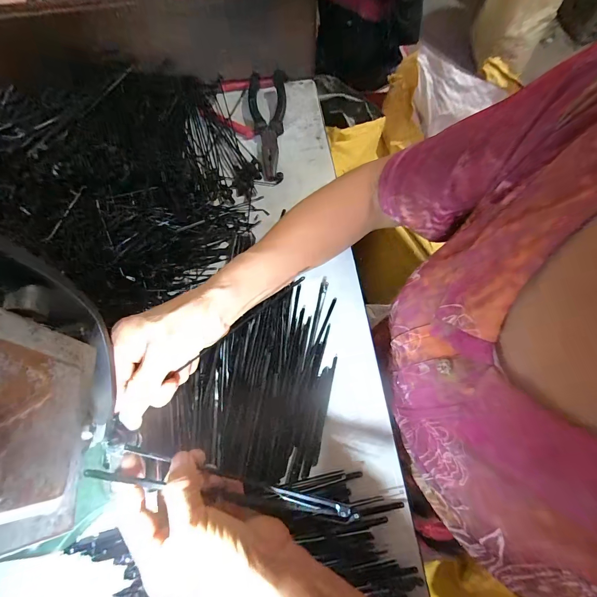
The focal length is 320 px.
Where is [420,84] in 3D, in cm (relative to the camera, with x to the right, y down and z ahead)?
(26.3, -46.0, 69.6)

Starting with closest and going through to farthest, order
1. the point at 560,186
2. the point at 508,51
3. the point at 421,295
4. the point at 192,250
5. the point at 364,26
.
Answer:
1. the point at 560,186
2. the point at 421,295
3. the point at 192,250
4. the point at 364,26
5. the point at 508,51

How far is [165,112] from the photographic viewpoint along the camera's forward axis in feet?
1.449

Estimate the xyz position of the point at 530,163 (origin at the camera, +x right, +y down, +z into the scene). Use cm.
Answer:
(14.8, -8.6, 20.7)

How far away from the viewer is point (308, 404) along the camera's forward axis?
1.033 feet

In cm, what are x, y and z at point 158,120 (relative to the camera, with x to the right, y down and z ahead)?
(-19.0, -24.1, 43.8)

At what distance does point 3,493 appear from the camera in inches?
4.59

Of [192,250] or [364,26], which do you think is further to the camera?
[364,26]

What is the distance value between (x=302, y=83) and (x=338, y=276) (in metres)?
0.336

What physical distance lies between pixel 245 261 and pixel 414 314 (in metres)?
0.149

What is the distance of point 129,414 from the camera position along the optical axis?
9.70 inches

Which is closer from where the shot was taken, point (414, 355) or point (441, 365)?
point (441, 365)

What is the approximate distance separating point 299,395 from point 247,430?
0.189 ft

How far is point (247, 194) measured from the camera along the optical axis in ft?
1.359

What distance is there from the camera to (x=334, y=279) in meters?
0.364

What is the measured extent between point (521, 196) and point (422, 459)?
206 mm

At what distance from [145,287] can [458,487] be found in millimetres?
331

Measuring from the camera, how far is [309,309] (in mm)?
350

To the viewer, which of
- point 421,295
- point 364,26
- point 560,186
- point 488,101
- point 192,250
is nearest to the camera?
point 560,186

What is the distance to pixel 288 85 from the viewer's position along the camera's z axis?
0.493 metres

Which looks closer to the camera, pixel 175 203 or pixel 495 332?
pixel 495 332

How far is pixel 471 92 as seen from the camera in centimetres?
69.4

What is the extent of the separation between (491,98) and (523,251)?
698 millimetres
